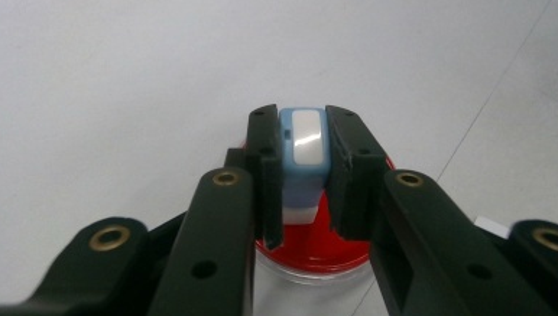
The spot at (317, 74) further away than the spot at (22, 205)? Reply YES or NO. YES
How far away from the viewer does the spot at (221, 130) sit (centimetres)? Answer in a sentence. The spot at (221, 130) is at a depth of 16.4cm.
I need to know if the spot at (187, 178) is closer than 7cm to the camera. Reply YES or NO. NO
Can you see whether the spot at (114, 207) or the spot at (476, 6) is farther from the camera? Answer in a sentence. Of the spot at (114, 207) and the spot at (476, 6), the camera is farther from the spot at (476, 6).
